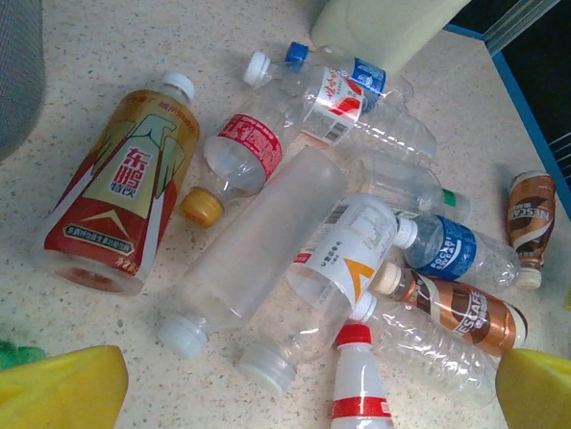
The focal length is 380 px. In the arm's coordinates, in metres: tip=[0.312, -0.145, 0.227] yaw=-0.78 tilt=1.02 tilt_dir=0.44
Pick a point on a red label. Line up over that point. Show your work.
Red label: pixel (245, 130)
Where the gripper would land: (162, 393)
Offset right in the image ≈ 0.022 m
Offset up in the image ≈ 0.197 m
Image right, in the arm's axes = (cos(yaw), sin(yaw)) = (cos(-0.78), sin(-0.78)) = (0.711, -0.703)
Image up, in the arm's axes = (-sin(yaw), cos(yaw)) = (0.703, 0.711)
Move = offset right · image right + offset up · image up = 0.022 · (0.711, -0.703) + 0.197 · (0.703, 0.711) = (0.154, 0.125) m
Goal = tip + move = (0.312, -0.145) + (0.154, 0.125) = (0.466, -0.020) m
Distance to move = √(0.154² + 0.125²) = 0.198 m
Lined up before the move (within 0.02 m)? 0.198 ≥ 0.02, so no
